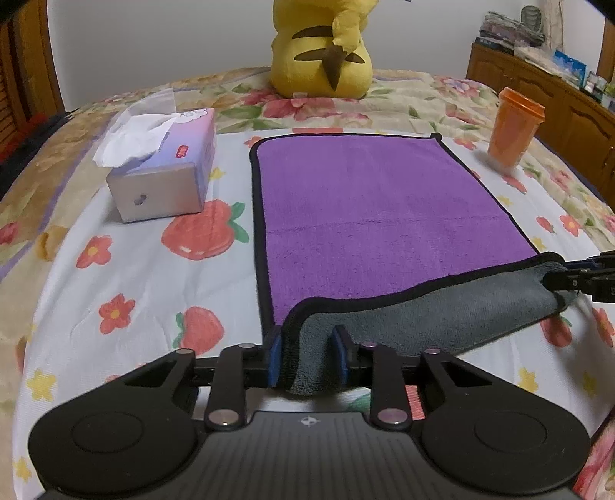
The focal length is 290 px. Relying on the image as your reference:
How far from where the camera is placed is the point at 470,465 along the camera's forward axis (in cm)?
3.9

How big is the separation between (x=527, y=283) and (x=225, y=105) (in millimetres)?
617

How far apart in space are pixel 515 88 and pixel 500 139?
1382 millimetres

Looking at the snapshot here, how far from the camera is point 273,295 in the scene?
19.8cm

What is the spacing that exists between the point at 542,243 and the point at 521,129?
185 millimetres

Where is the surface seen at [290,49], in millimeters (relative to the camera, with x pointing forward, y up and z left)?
(481, 462, 43)

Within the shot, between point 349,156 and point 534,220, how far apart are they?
0.884ft

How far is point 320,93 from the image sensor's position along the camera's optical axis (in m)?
0.53

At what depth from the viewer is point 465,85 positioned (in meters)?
0.78

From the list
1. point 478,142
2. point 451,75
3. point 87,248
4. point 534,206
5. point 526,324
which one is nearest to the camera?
point 526,324

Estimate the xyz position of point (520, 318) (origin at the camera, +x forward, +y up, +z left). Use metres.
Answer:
(0.179, -0.041, -0.165)

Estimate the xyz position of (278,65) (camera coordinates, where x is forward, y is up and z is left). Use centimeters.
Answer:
(52.1, 44.7, 7.1)

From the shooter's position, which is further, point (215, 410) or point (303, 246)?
point (303, 246)

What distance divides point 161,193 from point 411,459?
0.26m

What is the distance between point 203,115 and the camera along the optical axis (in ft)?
0.94

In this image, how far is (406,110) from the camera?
1.809 feet

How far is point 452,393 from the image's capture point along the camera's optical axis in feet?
0.21

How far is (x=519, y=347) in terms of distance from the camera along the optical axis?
0.584 ft

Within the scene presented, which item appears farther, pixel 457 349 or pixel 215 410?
pixel 457 349

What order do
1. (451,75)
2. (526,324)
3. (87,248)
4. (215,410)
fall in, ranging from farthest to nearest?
(451,75) → (87,248) → (526,324) → (215,410)

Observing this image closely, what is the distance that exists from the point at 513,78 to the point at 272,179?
1.72 meters

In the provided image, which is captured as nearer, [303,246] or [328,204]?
[303,246]

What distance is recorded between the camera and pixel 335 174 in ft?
1.00
